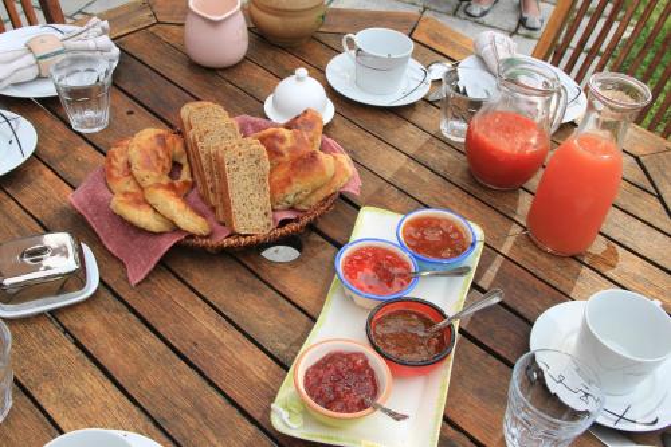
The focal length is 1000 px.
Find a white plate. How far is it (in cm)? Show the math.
Location: (564, 79)
Edge pixels: (470, 55), (585, 101)
Size in the image = √((585 - 470)² + (101 - 55)²) = 124 px
Actual size ≈ 18.0 cm
Distance = focal length × actual size / size in the image = 1000 × 18.0 / 124 = 145.2 cm
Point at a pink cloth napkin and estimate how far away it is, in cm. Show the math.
Location: (159, 244)
Edge pixels: (97, 234), (354, 169)
Size in the image = √((354 - 97)² + (234 - 169)²) = 265 px
Actual size ≈ 31.2 cm
Distance = focal length × actual size / size in the image = 1000 × 31.2 / 265 = 117.7 cm
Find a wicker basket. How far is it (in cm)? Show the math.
Location: (267, 236)
Edge pixels: (180, 244), (334, 203)
Size in the image = √((334 - 180)² + (244 - 203)²) = 159 px
Actual size ≈ 18.9 cm
Distance = focal length × actual size / size in the image = 1000 × 18.9 / 159 = 118.9 cm
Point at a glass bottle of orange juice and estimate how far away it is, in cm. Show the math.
Location: (587, 168)
Edge pixels: (550, 251), (626, 75)
Size in the image = √((626 - 550)² + (251 - 75)²) = 192 px
Actual size ≈ 22.3 cm
Distance = focal length × actual size / size in the image = 1000 × 22.3 / 192 = 116.1 cm
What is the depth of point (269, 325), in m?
1.118
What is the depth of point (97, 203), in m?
1.198
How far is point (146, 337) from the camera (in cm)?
109.4
